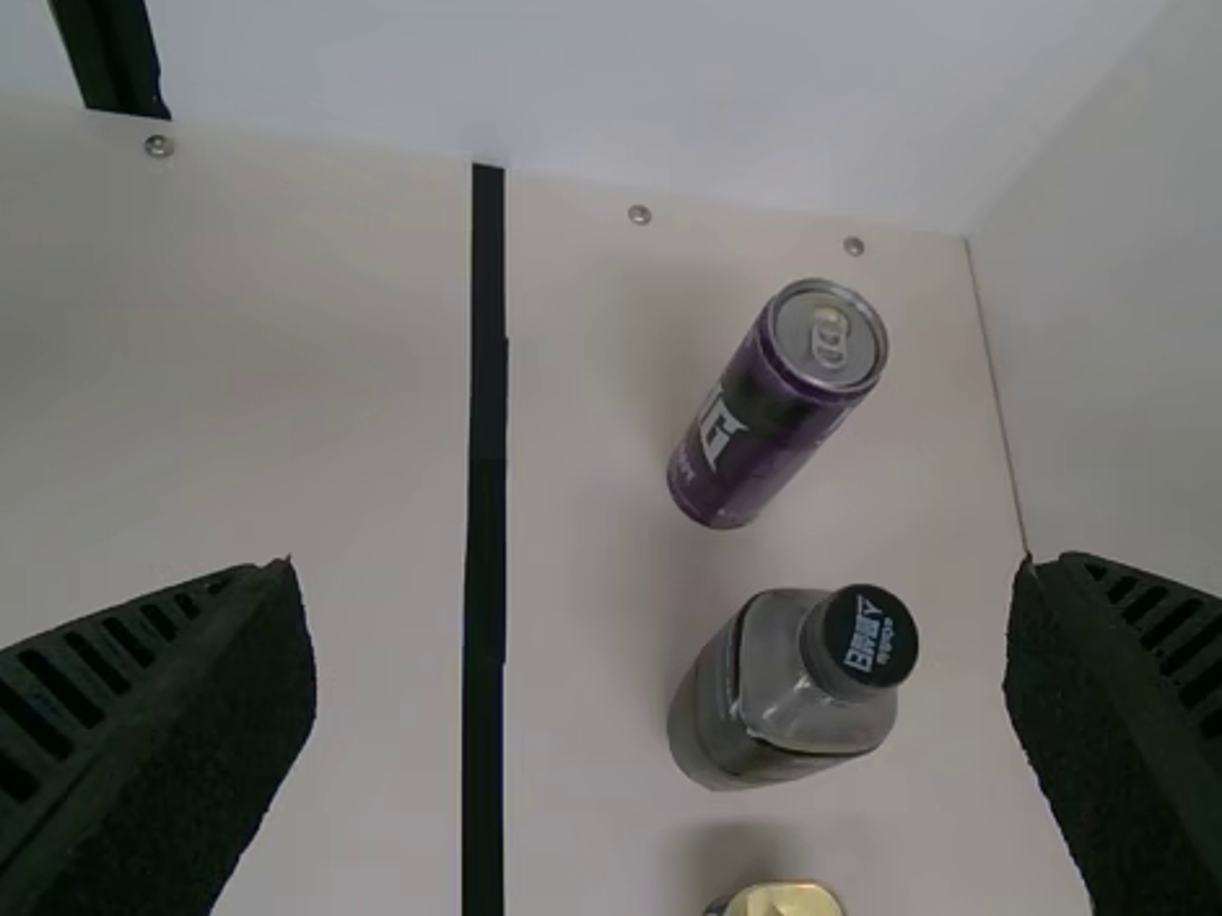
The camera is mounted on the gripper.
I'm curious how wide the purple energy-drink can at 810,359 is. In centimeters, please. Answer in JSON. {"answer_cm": 5.2}
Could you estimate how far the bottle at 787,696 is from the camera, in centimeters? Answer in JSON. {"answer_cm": 37.9}
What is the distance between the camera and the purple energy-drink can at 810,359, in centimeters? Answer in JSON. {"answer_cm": 41.8}
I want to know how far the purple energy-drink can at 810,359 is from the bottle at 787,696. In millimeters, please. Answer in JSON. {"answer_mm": 137}
